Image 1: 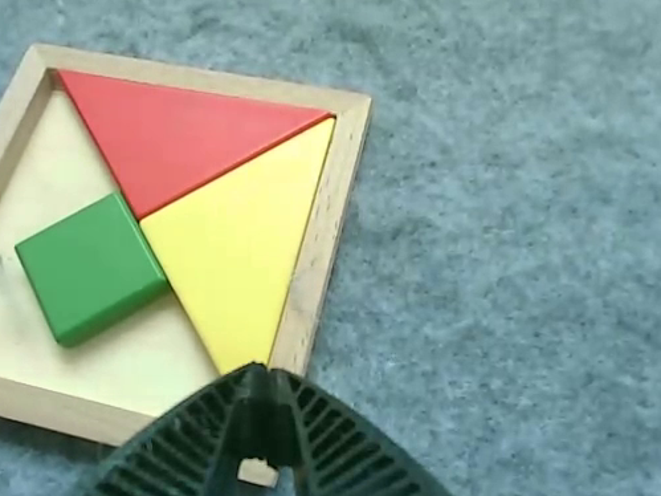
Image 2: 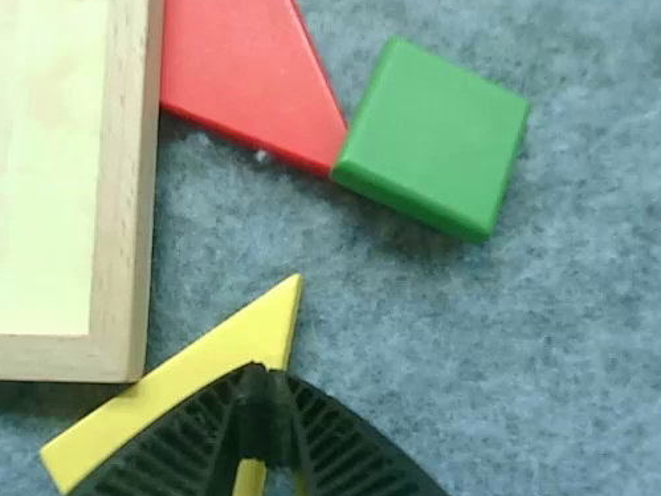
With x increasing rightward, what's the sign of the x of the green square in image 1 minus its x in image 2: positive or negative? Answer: negative
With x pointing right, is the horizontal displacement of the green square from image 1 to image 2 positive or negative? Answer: positive
